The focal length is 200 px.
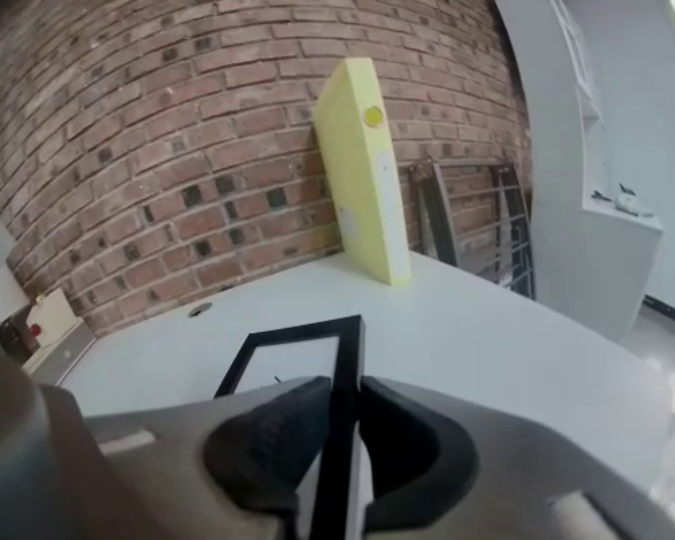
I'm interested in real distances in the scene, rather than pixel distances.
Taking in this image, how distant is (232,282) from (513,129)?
1.237 metres

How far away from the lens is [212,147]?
1.182 ft

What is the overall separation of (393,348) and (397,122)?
565 millimetres

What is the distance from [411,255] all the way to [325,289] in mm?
198

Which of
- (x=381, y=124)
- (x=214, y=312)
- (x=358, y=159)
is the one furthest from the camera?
(x=214, y=312)

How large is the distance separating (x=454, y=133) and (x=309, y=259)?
618 mm

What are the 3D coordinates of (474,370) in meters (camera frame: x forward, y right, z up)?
(0.150, 0.124, -0.091)

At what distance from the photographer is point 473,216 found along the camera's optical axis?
0.656 metres

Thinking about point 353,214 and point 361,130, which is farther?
point 353,214

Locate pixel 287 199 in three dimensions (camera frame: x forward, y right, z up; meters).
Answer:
(0.450, -0.115, 0.162)

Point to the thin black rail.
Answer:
[349,336]

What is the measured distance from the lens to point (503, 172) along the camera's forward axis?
0.591 meters

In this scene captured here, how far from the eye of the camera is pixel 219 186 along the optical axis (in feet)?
1.285

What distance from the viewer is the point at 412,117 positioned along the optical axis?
479 millimetres

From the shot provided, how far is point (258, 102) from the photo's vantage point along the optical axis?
35.9 cm

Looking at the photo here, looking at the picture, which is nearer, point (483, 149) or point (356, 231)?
point (356, 231)

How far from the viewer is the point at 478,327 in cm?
19.4

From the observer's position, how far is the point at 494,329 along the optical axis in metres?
0.183
